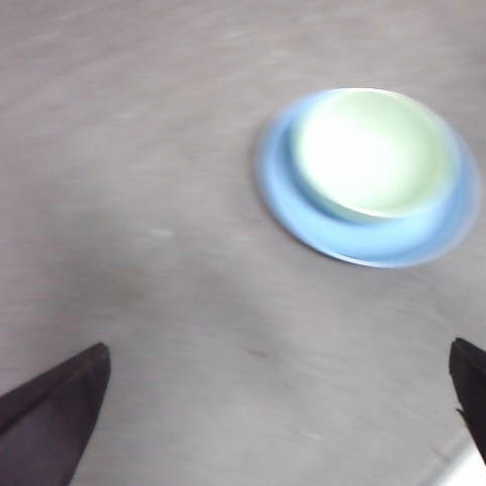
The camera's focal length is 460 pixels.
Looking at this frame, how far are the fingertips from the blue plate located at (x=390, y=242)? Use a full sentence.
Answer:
The blue plate located at (x=390, y=242) lies roughly 30.9 cm from the fingertips.
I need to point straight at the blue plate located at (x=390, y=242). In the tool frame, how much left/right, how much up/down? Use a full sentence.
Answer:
Move the gripper 9.7 cm to the right and 7.3 cm down.
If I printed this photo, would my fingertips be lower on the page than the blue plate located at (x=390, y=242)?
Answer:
Yes.
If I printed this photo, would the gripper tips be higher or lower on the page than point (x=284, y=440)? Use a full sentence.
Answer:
The gripper tips are higher in the photo.
